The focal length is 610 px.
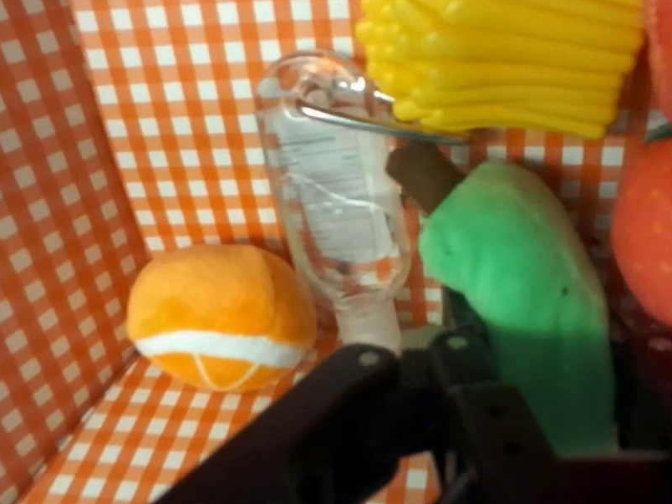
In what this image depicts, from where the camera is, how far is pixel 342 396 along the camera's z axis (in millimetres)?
109

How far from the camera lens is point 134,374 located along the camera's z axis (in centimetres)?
22.5

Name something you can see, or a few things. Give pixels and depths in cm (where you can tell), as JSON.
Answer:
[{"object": "clear plastic bottle", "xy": [338, 197]}, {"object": "green toy", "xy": [526, 247], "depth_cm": 13.9}, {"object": "roundish plush orange", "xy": [221, 310], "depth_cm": 18.4}]

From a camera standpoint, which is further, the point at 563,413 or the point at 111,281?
the point at 111,281

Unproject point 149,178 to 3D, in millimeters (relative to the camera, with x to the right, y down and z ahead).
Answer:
(-62, -25, 212)

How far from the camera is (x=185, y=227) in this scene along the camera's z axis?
219 millimetres

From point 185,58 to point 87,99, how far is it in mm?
36

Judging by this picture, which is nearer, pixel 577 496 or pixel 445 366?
pixel 577 496

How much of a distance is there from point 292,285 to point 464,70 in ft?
0.292

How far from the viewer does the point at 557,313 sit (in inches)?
5.31

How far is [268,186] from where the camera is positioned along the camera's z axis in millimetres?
202

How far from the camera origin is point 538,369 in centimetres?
13.4

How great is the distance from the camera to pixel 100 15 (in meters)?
0.185

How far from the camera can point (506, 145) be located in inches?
6.84

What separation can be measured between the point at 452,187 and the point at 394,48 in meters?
0.039

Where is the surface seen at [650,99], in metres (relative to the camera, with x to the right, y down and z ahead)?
(0.083, -0.041, 0.155)

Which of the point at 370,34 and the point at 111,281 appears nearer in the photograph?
the point at 370,34

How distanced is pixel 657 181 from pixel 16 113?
0.168 meters
